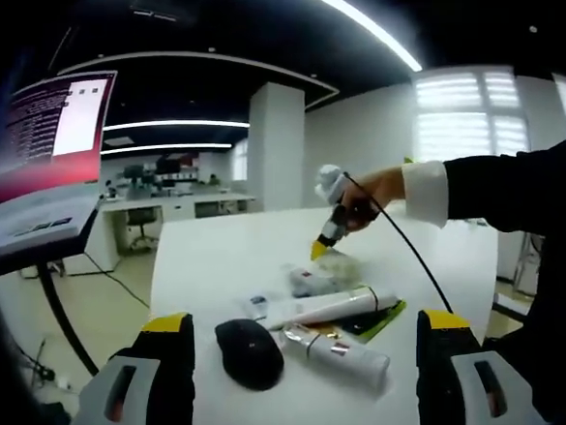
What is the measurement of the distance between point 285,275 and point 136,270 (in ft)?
8.056

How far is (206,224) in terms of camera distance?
90.7 centimetres

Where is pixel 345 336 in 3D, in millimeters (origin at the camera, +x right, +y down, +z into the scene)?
(76, 154, 213)

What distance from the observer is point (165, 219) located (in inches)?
81.98

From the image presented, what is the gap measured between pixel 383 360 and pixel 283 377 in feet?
0.329

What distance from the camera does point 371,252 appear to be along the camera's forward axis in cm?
51.5

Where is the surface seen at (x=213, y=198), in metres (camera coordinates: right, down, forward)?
(-0.940, -0.186, 2.651)

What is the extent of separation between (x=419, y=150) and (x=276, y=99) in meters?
2.218

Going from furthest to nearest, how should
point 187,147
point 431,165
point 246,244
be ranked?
point 187,147
point 246,244
point 431,165

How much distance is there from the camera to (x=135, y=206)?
2079 millimetres

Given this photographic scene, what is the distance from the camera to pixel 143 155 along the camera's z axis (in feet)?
15.515

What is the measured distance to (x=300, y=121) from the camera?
3.090 m

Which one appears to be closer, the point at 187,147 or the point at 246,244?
the point at 246,244

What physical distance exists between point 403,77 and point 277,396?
342.2cm

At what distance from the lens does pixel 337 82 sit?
2.793 m

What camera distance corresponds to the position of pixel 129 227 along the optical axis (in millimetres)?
2649

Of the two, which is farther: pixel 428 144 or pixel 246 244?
pixel 428 144

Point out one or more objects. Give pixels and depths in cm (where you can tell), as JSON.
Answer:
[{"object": "monitor", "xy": [51, 170]}, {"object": "pale bottle", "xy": [337, 268]}, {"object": "green flat pack", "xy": [379, 320], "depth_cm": 23.0}, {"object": "white tube", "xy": [326, 308], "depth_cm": 24.7}, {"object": "black mouse", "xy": [249, 353], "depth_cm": 15.8}, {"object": "small bottle", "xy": [310, 283], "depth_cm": 31.5}]
